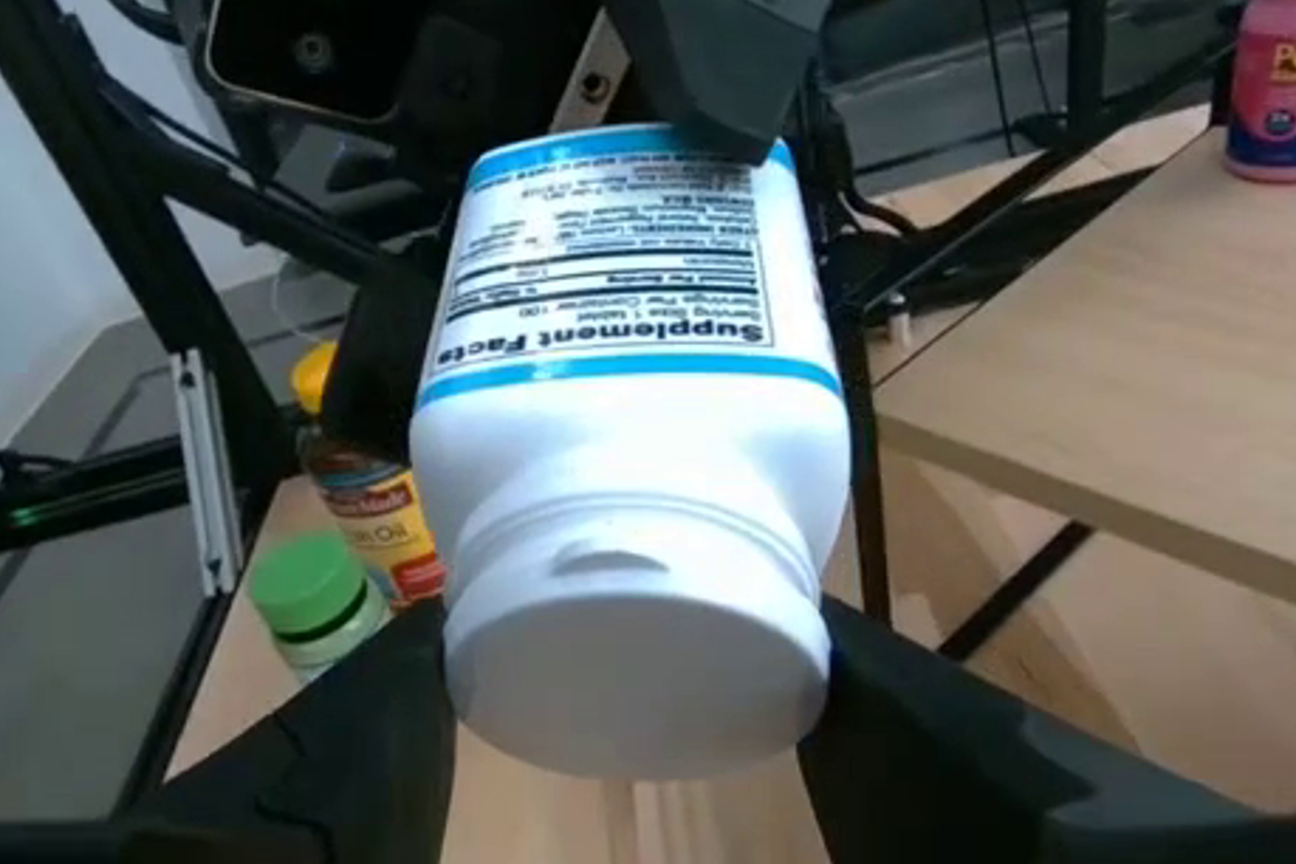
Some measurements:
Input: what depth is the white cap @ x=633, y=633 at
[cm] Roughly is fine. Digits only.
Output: 8
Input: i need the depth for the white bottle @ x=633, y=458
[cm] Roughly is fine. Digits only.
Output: 9
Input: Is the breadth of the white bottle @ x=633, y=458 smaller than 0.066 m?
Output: yes
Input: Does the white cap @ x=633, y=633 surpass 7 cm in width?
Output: no
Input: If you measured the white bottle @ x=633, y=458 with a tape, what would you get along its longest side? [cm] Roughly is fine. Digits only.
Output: 8
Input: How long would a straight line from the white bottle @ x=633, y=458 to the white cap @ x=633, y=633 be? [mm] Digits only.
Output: 17
